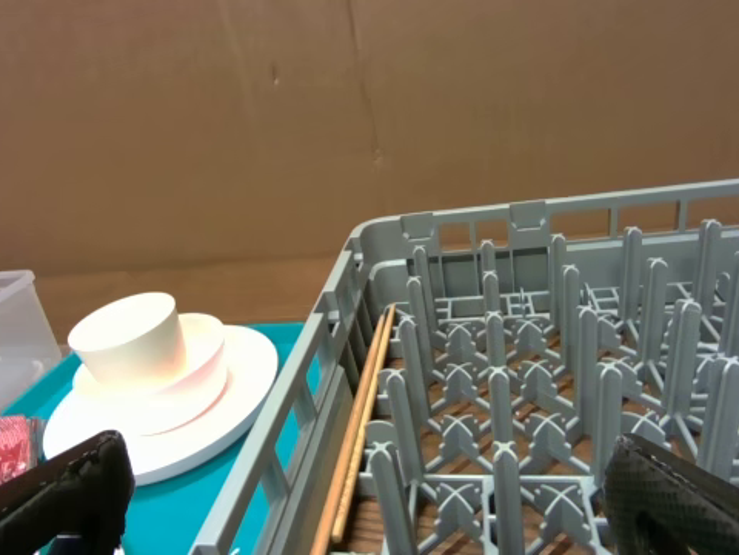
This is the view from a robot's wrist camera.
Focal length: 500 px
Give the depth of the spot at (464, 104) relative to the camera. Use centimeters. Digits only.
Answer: 55.2
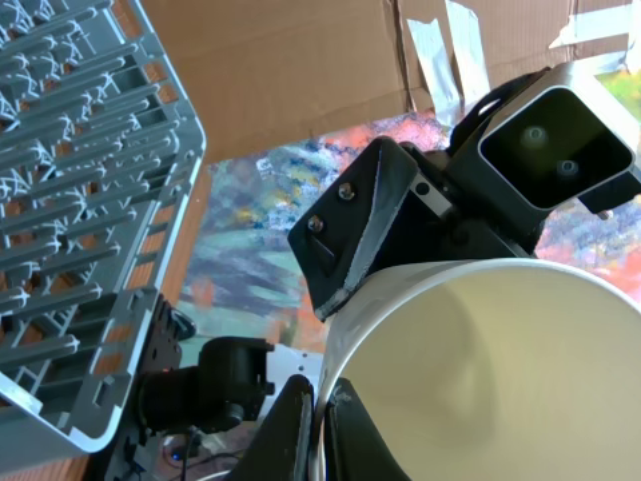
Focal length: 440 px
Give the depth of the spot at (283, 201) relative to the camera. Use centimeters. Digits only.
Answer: 98.3
